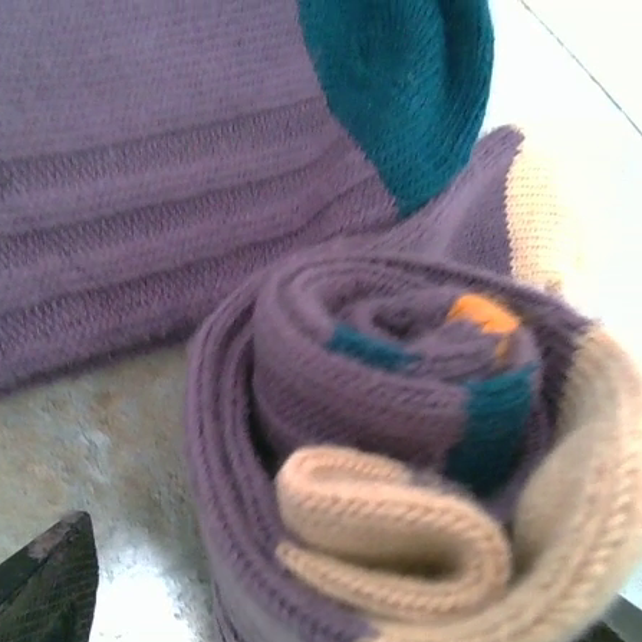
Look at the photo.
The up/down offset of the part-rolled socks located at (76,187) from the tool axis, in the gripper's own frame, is 5cm up.
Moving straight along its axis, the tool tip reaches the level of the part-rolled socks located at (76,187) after 4cm.
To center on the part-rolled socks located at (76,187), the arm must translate left.
